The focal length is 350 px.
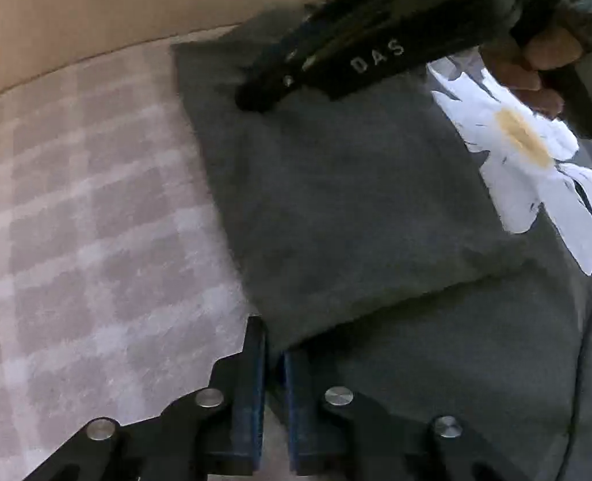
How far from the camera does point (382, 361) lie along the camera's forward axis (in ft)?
0.44

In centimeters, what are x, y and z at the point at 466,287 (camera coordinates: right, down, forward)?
(8.1, 2.2, 15.4)

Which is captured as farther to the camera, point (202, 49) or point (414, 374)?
point (202, 49)

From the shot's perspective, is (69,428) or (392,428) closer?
(392,428)

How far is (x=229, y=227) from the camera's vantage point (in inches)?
6.07

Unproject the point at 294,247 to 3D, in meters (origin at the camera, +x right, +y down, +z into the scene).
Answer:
(0.000, 0.003, 0.147)

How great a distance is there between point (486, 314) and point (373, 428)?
107 mm

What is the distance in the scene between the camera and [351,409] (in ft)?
0.26

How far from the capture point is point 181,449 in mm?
63

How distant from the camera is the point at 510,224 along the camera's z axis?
6.91 inches

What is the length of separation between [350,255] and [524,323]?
0.10m

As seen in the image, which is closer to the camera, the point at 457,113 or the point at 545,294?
the point at 545,294

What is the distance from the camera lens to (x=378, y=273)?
5.67 inches

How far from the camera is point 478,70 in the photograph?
0.26m

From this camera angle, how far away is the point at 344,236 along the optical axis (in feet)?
0.50

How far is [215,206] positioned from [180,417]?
0.11 m

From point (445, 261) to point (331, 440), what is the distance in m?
0.11

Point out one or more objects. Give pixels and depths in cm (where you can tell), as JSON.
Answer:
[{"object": "dark grey T-shirt", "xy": [355, 213], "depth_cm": 16.2}, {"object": "checked sheet", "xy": [10, 247]}]
